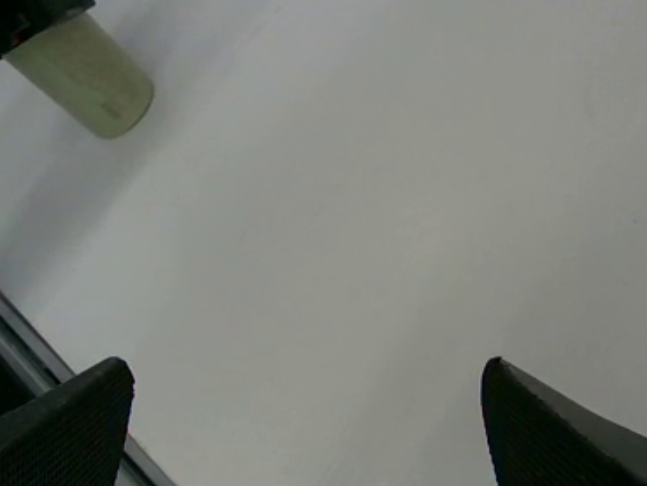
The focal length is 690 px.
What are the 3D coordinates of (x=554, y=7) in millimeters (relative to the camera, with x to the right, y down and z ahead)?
(151, -152, 458)

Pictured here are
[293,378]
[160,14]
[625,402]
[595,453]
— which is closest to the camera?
[595,453]

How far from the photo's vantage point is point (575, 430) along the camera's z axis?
10.1 centimetres

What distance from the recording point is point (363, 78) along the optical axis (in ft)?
1.633

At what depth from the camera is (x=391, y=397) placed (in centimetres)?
38.0

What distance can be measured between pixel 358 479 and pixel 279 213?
0.189 m

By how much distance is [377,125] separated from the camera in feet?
1.551

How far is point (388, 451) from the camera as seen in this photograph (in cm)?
36.7

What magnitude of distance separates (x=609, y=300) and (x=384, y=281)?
0.126 metres

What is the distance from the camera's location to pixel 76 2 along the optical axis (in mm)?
491

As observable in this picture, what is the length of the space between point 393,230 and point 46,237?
30.4cm

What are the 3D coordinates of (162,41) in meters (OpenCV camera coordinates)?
(-0.143, -0.178, 0.617)

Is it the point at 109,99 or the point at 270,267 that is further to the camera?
the point at 109,99

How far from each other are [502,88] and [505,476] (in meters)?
0.353

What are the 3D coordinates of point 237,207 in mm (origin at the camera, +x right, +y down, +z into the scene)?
(-61, -24, 490)

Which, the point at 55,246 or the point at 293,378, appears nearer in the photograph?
the point at 293,378

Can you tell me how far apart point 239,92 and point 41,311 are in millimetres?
230

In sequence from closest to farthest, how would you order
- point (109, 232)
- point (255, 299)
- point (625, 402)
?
point (625, 402) → point (255, 299) → point (109, 232)

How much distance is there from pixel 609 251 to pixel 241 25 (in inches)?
14.14

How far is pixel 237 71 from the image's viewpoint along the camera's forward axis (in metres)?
0.558

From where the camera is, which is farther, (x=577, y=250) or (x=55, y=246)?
(x=55, y=246)

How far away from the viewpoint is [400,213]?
0.433 meters

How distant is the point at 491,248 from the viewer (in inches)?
15.63
